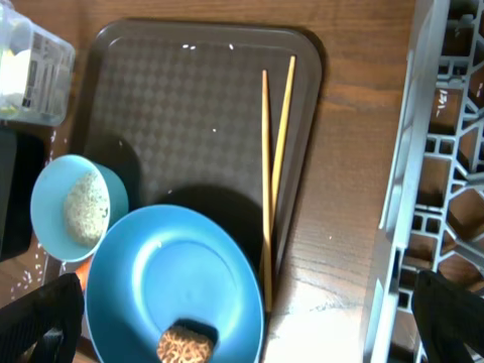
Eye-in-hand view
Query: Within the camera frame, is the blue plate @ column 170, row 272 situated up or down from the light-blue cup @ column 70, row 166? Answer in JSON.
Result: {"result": "down"}
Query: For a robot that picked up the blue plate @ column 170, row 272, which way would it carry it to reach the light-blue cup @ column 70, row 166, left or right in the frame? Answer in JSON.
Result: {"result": "left"}
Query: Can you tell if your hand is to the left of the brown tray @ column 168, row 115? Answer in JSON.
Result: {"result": false}
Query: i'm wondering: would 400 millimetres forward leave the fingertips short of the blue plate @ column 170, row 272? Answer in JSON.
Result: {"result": false}
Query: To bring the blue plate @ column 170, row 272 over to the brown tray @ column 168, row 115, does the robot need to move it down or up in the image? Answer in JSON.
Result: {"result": "up"}
